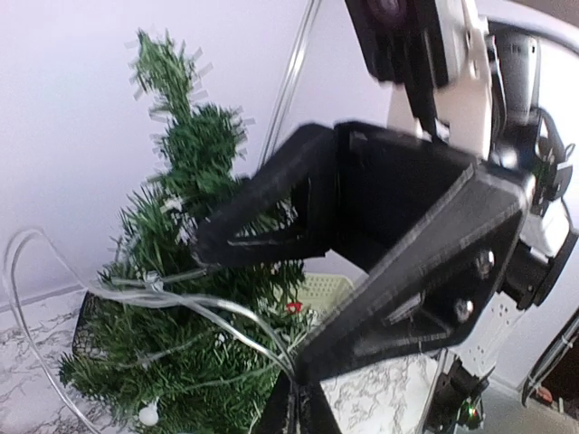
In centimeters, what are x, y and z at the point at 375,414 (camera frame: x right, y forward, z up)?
(15.3, 48.7, -36.3)

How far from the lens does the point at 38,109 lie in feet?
1.222

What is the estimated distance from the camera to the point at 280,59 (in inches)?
31.66

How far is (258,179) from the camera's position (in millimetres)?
127

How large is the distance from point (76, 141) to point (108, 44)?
191 millimetres

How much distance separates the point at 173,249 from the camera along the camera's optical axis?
6.11 inches

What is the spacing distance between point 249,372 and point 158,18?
2.068ft

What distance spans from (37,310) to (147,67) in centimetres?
59.0

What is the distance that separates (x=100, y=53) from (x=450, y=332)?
630 millimetres

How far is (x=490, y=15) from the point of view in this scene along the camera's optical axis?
1.747 ft

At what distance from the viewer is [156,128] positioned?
23.84 inches

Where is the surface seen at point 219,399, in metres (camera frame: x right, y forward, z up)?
(-0.061, 0.211, -0.141)

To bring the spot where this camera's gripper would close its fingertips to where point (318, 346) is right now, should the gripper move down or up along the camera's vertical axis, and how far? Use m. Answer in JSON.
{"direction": "up", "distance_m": 0.021}

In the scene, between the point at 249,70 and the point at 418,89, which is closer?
the point at 418,89

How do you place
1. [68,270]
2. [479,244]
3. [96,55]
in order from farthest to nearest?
[68,270] → [96,55] → [479,244]

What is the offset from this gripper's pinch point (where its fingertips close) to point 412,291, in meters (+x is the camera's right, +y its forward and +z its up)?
(0.029, -0.019, 0.035)

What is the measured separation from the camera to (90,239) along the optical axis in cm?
57.1

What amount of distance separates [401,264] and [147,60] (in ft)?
0.505

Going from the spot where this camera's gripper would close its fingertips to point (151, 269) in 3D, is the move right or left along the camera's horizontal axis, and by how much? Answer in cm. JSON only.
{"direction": "left", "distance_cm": 7.8}

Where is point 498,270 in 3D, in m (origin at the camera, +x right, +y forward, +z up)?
(0.060, 0.076, -0.014)

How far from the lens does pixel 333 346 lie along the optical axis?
7.3 cm

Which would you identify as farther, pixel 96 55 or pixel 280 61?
pixel 280 61

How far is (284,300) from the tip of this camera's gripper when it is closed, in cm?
11.8

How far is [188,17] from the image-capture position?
1.717 ft

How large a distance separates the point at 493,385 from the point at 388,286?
33.44 inches

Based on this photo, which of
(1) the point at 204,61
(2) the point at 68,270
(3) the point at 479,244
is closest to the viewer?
(3) the point at 479,244
